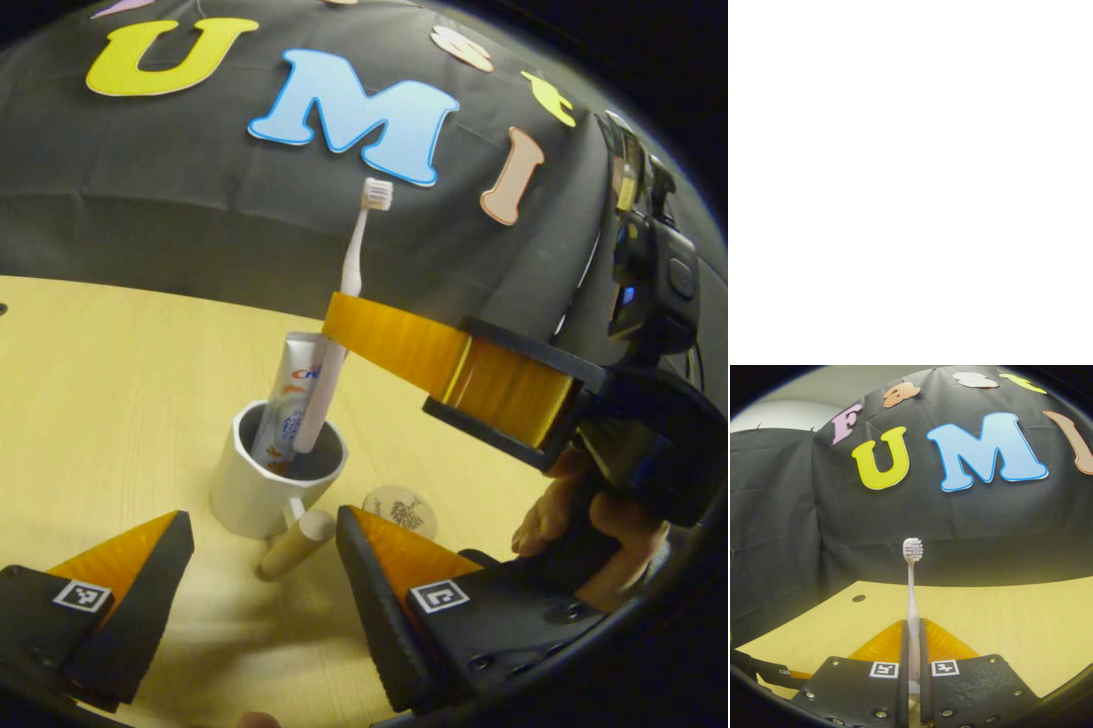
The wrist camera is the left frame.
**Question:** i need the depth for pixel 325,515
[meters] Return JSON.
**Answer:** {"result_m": 0.178}

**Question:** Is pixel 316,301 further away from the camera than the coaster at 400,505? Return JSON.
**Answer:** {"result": true}

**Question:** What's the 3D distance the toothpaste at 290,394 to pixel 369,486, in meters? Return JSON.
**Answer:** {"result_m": 0.228}

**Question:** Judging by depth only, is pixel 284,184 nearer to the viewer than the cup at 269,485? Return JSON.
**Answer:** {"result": false}

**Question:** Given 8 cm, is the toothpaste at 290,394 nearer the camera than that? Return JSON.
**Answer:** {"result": false}

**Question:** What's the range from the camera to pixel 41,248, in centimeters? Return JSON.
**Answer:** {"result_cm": 35.7}

